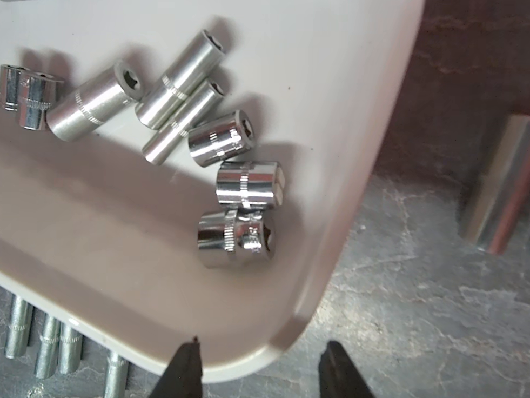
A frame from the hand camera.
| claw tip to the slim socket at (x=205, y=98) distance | 106 millimetres |
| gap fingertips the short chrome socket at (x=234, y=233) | 69 millimetres |
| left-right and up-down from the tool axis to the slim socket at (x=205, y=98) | 24 millimetres left and 38 millimetres up |
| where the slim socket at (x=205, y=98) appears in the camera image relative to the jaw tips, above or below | above |
